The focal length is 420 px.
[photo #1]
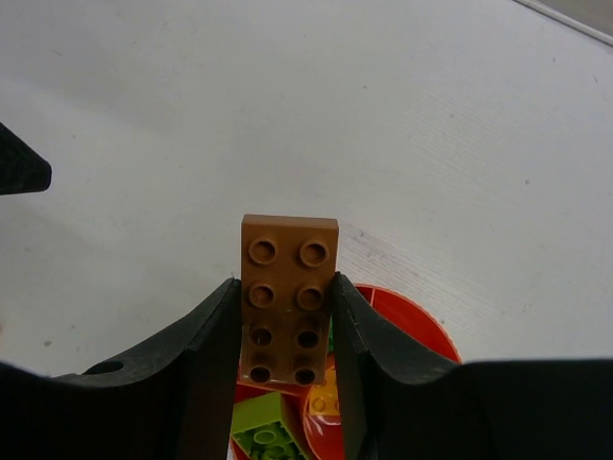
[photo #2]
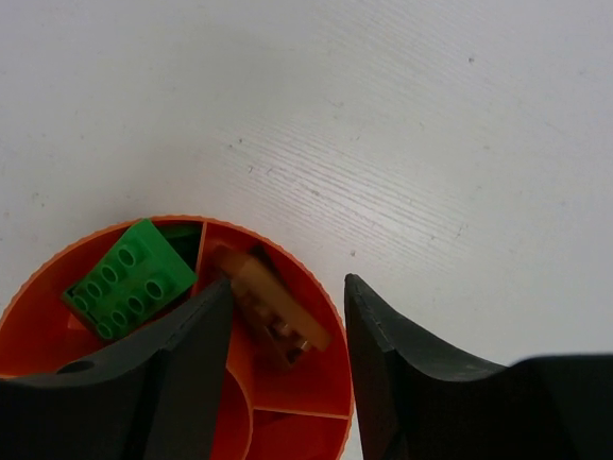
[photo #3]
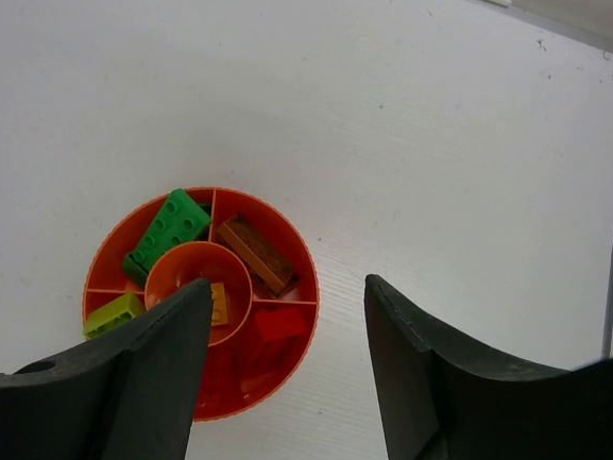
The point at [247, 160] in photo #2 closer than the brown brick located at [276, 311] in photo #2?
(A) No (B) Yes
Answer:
(A) No
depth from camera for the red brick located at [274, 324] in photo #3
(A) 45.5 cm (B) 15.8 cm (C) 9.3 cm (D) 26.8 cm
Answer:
(D) 26.8 cm
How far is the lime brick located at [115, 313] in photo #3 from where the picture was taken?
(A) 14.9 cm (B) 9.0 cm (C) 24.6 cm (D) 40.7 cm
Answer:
(C) 24.6 cm
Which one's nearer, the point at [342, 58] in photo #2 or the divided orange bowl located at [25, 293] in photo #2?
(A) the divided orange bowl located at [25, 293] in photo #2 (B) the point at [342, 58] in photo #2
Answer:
(A) the divided orange bowl located at [25, 293] in photo #2
